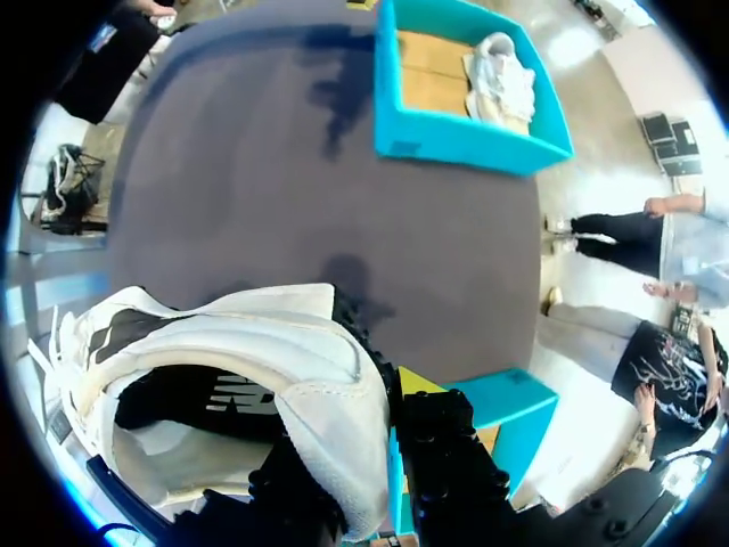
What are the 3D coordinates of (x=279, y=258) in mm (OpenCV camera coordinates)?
(-154, -34, 343)

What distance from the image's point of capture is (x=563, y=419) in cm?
163.9

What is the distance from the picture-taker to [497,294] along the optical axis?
1.333ft

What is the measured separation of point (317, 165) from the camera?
0.34 meters

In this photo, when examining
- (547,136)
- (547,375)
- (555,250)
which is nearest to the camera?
(547,136)

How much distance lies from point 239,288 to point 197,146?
0.29 metres

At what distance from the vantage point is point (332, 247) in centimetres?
35.4

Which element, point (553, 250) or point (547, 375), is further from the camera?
point (547, 375)

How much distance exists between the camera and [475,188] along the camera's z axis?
0.38 m

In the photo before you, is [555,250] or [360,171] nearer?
[360,171]

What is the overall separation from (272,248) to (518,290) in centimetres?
44.7

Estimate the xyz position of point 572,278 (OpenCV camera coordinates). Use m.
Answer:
(1.456, -0.012, 1.395)

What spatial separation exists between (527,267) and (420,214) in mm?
245

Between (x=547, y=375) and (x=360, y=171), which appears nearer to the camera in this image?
(x=360, y=171)

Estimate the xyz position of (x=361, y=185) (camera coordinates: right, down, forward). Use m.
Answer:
(-0.029, -0.147, 0.350)

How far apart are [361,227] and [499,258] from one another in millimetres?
252

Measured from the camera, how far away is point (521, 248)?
404 millimetres

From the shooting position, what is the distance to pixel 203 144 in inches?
11.57

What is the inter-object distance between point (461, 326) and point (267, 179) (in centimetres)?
41.0

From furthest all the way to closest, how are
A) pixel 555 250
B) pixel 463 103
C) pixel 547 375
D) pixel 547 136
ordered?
pixel 547 375 > pixel 555 250 > pixel 463 103 > pixel 547 136

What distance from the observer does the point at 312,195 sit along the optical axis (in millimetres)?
340

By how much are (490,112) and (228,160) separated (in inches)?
17.87

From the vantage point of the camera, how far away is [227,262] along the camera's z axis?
33.0 centimetres
